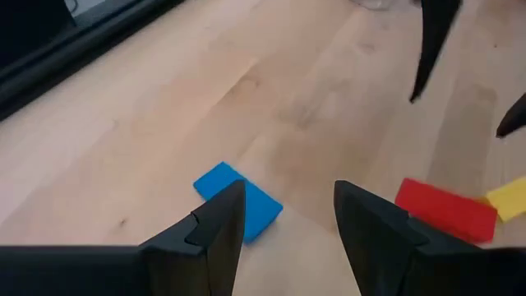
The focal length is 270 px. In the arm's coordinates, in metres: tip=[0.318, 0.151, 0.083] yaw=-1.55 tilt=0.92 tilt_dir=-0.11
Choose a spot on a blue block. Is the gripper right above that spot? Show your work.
Blue block: pixel (264, 209)
Going straight down, the gripper lands at: (259, 245)
Gap right in the picture ≈ -0.001 m
Gap up in the picture ≈ 0.017 m
Picture right, in the arm's axes = (cos(yaw), sin(yaw)) = (cos(-1.55), sin(-1.55)) = (0.021, -1.000)
Picture up, in the arm's axes = (-sin(yaw), cos(yaw)) = (1.000, 0.021)
Move = gap right · picture right + gap up · picture up = -0.001 · (0.021, -1.000) + 0.017 · (1.000, 0.021) = (0.017, 0.001) m
Target = tip + move = (0.318, 0.151) + (0.017, 0.001) = (0.335, 0.152) m
Distance to move = √(0.017² + 0.001²) = 0.017 m
Lined up (within 0.02 m)? 0.017 < 0.02, so yes
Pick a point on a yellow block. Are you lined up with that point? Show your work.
Yellow block: pixel (506, 197)
Going straight down, the gripper lands at: (259, 245)
Gap right in the picture ≈ 0.201 m
Gap up in the picture ≈ 0.041 m
Picture right, in the arm's axes = (cos(yaw), sin(yaw)) = (cos(-1.55), sin(-1.55)) = (0.021, -1.000)
Picture up, in the arm's axes = (-sin(yaw), cos(yaw)) = (1.000, 0.021)
Move = gap right · picture right + gap up · picture up = 0.201 · (0.021, -1.000) + 0.041 · (1.000, 0.021) = (0.045, -0.200) m
Target = tip + move = (0.318, 0.151) + (0.045, -0.200) = (0.363, -0.049) m
Distance to move = √(0.045² + (-0.200)²) = 0.205 m
Lined up (within 0.02 m)? 0.205 ≥ 0.02, so no
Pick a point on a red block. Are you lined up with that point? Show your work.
Red block: pixel (463, 217)
Going straight down, the gripper lands at: (259, 245)
Gap right in the picture ≈ 0.148 m
Gap up in the picture ≈ 0.021 m
Picture right, in the arm's axes = (cos(yaw), sin(yaw)) = (cos(-1.55), sin(-1.55)) = (0.021, -1.000)
Picture up, in the arm's axes = (-sin(yaw), cos(yaw)) = (1.000, 0.021)
Move = gap right · picture right + gap up · picture up = 0.148 · (0.021, -1.000) + 0.021 · (1.000, 0.021) = (0.024, -0.148) m
Target = tip + move = (0.318, 0.151) + (0.024, -0.148) = (0.342, 0.003) m
Distance to move = √(0.024² + (-0.148)²) = 0.150 m
Lined up (within 0.02 m)? 0.150 ≥ 0.02, so no
